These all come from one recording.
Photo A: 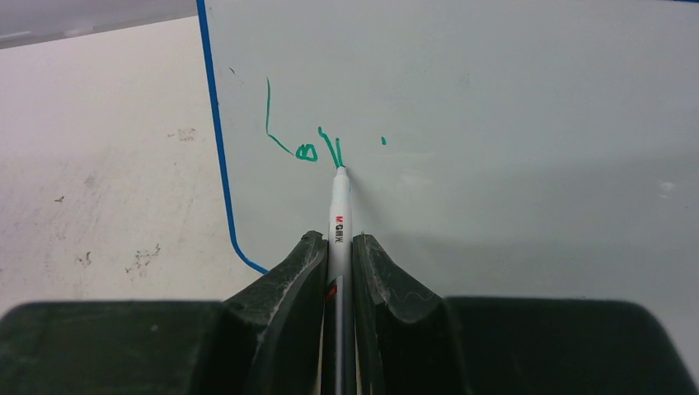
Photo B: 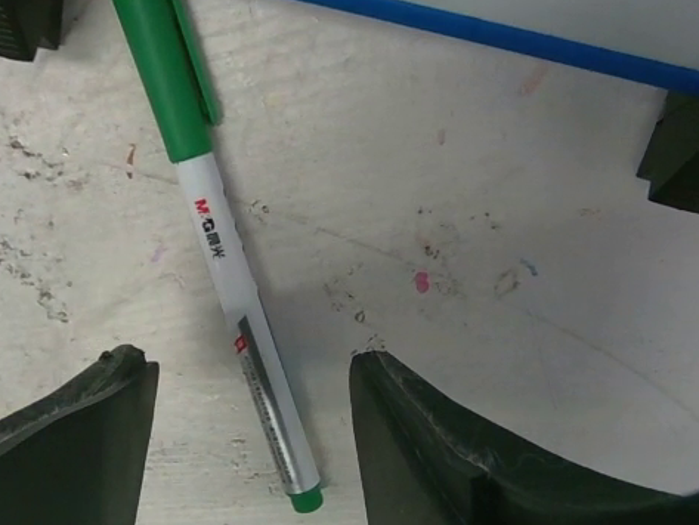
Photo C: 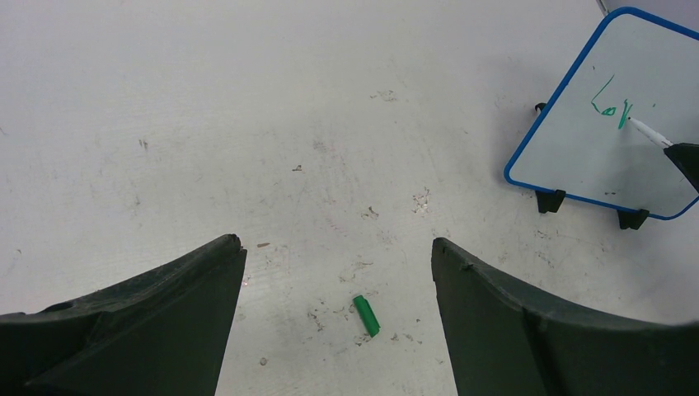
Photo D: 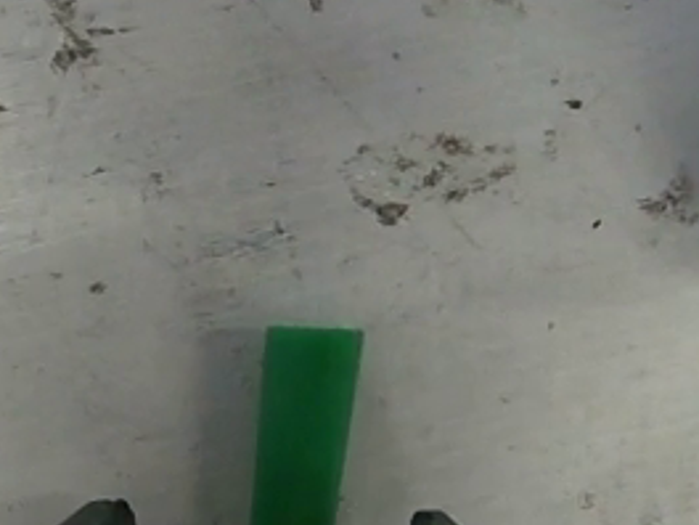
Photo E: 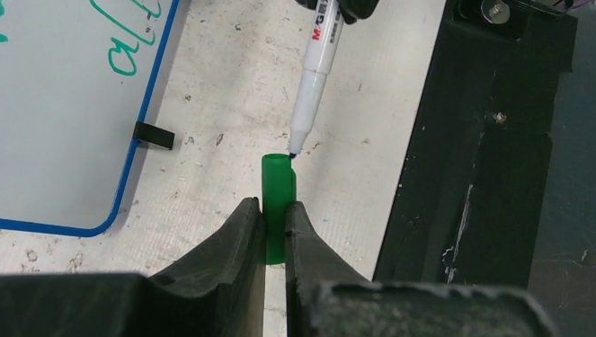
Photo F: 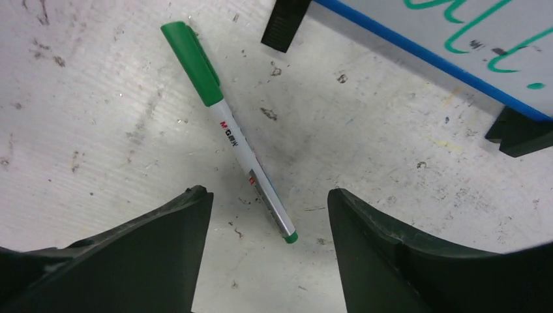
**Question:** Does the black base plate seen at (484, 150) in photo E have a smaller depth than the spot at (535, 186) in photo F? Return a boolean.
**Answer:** false

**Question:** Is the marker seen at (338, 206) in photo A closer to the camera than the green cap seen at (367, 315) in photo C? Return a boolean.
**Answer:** true

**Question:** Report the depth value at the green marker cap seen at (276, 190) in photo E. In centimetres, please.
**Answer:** about 14.1 cm

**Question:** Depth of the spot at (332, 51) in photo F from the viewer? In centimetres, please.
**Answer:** about 15.1 cm

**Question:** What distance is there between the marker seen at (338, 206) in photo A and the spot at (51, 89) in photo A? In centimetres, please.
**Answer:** about 55.4 cm

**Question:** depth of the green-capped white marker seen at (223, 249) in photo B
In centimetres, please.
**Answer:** about 16.0 cm

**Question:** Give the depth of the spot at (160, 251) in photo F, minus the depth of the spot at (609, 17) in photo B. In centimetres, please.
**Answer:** -3.6 cm

